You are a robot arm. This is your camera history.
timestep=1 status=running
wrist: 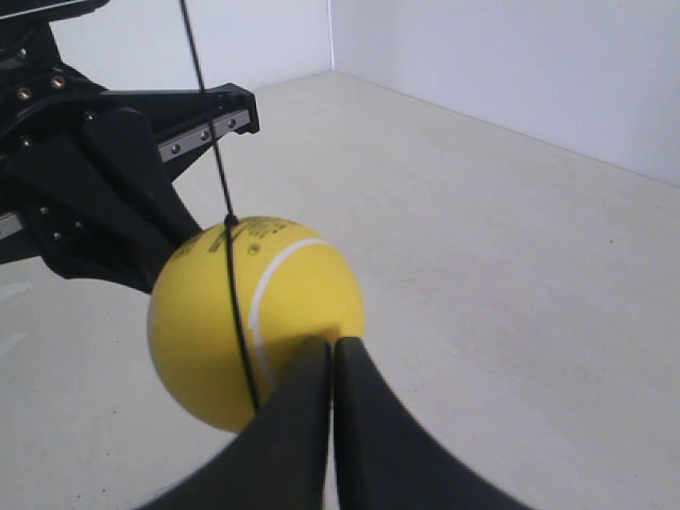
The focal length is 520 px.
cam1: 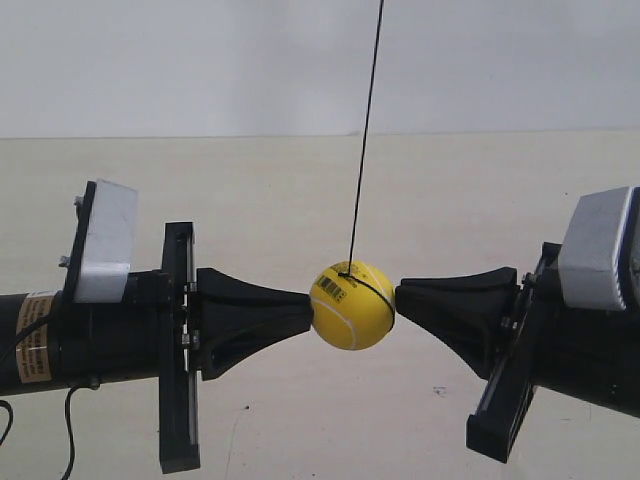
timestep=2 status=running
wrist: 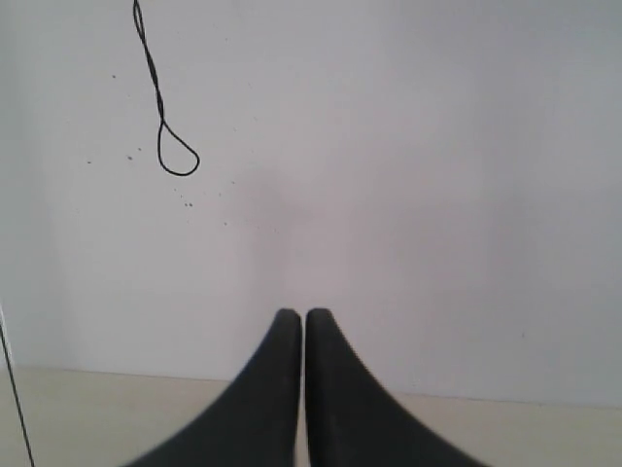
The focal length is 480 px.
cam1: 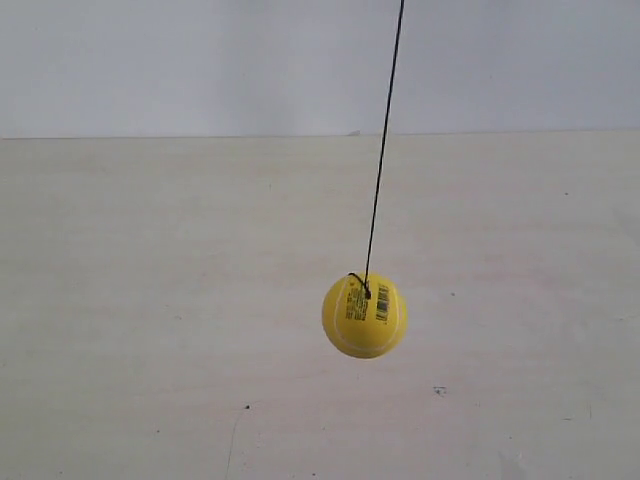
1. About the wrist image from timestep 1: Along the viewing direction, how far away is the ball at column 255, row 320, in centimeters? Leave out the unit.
11.0
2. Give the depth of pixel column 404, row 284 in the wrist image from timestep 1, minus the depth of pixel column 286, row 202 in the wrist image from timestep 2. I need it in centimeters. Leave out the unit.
-17.4
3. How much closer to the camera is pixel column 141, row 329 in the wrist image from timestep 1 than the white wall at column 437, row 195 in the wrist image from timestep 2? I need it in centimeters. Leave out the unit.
15.5
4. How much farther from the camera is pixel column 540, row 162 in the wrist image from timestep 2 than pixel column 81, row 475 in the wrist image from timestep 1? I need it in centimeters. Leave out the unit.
22.6
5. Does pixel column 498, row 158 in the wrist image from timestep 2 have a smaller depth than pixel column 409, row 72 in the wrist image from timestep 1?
yep
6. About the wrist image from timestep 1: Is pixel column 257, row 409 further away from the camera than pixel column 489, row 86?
nope
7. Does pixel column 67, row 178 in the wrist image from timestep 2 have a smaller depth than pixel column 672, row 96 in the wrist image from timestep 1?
nope
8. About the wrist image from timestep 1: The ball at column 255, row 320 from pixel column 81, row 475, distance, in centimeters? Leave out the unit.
26.4
